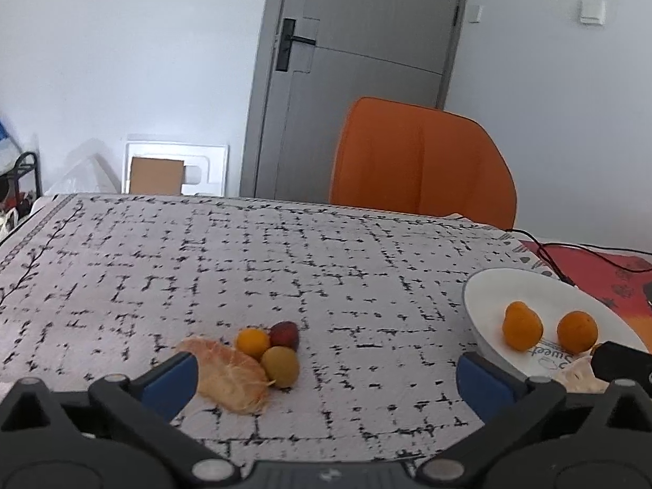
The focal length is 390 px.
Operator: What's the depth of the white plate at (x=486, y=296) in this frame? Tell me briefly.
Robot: The z-distance from the camera to the white plate at (x=486, y=296) is 34.2 centimetres.
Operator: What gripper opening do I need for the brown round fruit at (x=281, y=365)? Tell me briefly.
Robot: The brown round fruit at (x=281, y=365) has a width of 2.2 centimetres.
